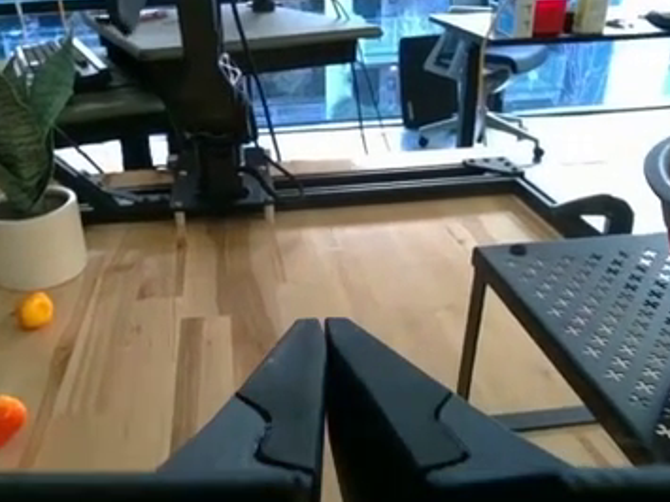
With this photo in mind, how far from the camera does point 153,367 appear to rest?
475 millimetres

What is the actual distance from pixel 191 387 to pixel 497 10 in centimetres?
236.1

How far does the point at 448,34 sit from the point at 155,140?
2573mm

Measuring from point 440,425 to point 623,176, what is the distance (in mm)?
3437

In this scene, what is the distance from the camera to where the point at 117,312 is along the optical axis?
54.6 centimetres

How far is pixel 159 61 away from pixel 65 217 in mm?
476

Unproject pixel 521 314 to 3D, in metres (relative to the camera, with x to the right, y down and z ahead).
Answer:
(0.091, 0.031, 0.313)

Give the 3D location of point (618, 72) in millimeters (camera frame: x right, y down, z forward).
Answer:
(1656, -1056, 3746)

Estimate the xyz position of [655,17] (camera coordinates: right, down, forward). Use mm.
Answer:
(1246, -915, 2489)

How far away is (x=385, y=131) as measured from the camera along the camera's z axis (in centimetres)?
363.0

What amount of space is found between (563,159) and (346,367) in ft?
11.796

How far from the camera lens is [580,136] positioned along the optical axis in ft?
11.831

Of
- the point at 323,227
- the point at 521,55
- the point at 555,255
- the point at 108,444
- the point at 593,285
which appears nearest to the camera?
the point at 593,285

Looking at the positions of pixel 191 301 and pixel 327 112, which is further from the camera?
pixel 327 112

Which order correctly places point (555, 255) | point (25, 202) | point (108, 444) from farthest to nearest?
point (25, 202), point (108, 444), point (555, 255)

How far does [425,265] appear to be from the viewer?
2.064 ft

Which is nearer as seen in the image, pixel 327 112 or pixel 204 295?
pixel 204 295

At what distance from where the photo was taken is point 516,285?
12.83 inches

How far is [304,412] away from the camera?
2.78 inches

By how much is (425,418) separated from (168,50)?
1.006m

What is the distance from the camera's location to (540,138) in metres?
3.586

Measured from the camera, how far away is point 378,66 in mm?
3619

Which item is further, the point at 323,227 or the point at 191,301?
the point at 323,227
